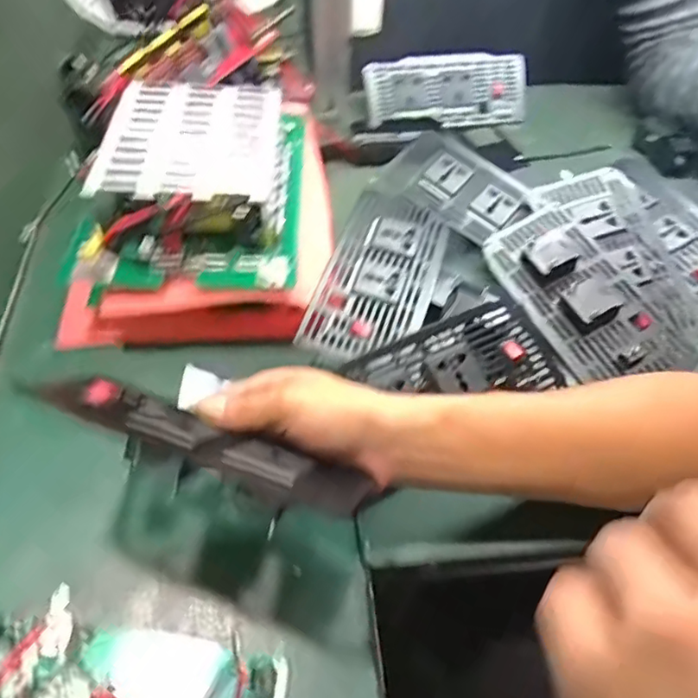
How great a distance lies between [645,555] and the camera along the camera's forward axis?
170 millimetres

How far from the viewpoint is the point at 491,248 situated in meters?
0.546

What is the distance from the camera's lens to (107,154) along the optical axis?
464 mm

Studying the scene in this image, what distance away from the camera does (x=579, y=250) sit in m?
0.518

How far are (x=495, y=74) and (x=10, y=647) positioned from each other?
28.00 inches

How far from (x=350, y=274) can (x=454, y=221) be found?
125 millimetres

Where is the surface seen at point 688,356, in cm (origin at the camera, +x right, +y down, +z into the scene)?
(27.1, 0.6, 47.5)

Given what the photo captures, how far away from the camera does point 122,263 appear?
0.467 metres

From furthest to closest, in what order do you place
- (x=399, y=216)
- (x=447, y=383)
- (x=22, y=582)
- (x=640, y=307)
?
(x=399, y=216), (x=640, y=307), (x=447, y=383), (x=22, y=582)

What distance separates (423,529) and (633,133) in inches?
21.23

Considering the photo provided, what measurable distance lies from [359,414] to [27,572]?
0.236m

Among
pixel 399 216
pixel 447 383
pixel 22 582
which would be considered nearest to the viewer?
pixel 22 582

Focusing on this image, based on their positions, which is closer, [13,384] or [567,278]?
[13,384]

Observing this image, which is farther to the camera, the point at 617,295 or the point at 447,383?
the point at 617,295

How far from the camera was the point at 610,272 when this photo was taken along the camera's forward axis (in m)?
0.513

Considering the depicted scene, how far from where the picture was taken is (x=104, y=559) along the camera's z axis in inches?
15.19

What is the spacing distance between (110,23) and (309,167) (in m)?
0.477

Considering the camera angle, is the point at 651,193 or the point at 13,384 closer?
the point at 13,384

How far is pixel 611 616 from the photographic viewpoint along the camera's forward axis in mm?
156

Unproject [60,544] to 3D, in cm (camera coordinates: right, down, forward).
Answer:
(-18.8, 12.7, 38.7)

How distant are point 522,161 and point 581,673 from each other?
24.54 inches

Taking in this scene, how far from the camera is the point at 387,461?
0.351 meters

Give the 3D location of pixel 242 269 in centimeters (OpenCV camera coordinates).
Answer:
(-8.6, -6.4, 48.1)
